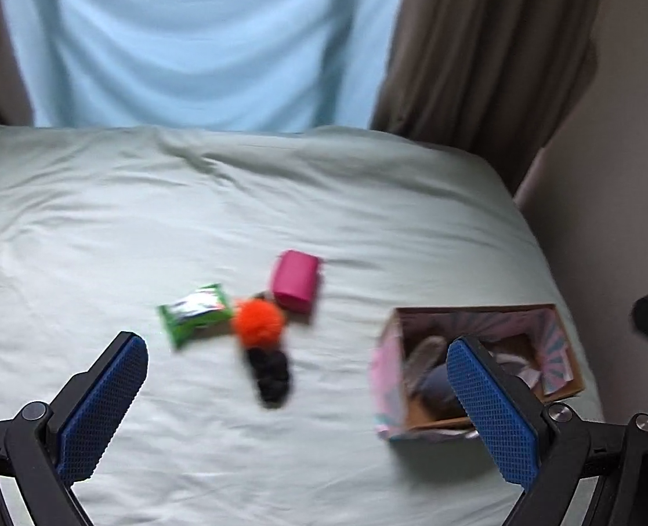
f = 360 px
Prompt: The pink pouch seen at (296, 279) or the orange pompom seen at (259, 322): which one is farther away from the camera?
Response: the pink pouch

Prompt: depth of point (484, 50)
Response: about 29.9 inches

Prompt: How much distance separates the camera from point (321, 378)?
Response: about 20.5 inches

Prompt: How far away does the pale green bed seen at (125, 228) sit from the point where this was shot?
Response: about 24.2 inches

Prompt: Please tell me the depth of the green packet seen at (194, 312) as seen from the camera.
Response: about 20.0 inches

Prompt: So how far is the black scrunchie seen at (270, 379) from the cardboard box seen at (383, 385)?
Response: about 6.3 inches

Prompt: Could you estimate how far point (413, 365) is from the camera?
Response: about 20.2 inches

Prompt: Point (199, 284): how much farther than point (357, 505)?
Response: about 6.9 inches

